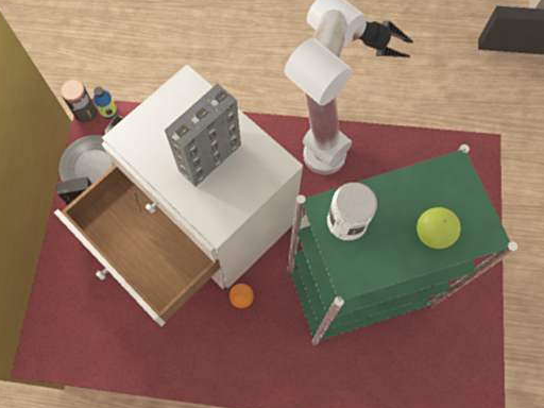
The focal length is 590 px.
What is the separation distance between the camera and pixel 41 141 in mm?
1844

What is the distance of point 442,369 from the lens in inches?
63.21

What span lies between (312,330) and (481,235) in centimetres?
64.4

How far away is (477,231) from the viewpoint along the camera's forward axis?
1123mm

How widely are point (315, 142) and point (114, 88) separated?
1.410m

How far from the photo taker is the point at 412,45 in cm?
281.7

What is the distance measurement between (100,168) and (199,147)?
27.67 inches

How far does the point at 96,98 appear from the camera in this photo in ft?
5.783

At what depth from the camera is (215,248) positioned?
1291 millimetres

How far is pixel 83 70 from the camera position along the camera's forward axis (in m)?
2.767

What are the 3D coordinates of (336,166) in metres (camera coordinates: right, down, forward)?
(0.187, -0.110, 1.767)

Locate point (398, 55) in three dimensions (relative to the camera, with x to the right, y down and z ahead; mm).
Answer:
(340, -400, 1641)

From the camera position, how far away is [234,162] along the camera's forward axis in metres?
1.360

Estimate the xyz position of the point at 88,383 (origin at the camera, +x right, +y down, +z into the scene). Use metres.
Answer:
(-0.498, 0.487, 1.579)

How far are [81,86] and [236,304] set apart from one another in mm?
787

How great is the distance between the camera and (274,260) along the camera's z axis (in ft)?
5.585

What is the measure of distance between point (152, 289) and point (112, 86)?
5.105 feet

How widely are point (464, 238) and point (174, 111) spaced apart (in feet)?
2.328
